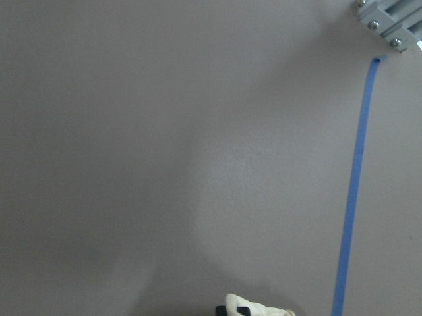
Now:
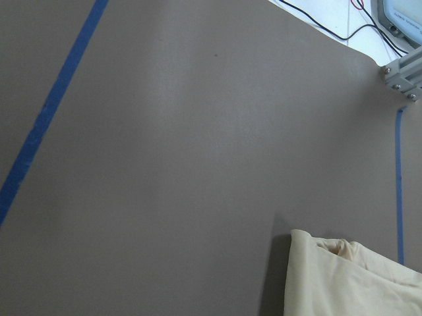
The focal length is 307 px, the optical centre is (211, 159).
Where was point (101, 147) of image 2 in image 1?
out of view
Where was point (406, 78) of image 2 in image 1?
[387, 10]
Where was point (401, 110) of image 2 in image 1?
[377, 60]
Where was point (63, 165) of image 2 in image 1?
out of view
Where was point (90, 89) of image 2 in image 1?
out of view
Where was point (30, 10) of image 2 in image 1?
out of view
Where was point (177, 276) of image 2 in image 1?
out of view
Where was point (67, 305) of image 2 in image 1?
out of view
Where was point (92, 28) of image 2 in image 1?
out of view
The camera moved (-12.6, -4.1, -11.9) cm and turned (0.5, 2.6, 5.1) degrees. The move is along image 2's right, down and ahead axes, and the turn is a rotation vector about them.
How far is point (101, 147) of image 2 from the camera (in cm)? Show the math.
In image 1: out of view, so can't triangulate
Depth by eye ≈ 24.7 cm
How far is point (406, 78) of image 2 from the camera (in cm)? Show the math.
In image 1: (387, 10)
Lens distortion: small
Without the rotation = (387, 10) rotated by (-0.5, -2.6, -5.1) degrees = (355, 3)
Shift in y = 3 - 78 = -75 px
Pixels from centre = 3 - 159 = -156 px
Depth = (focal length * move down - pixels from centre * move ahead) / shift = (307 * (-4.1) - (-156) * (-11.9)) / (-75) = (-1258.7 - 1856.4) / (-75) = -3115.1 / (-75) = 41.5 cm
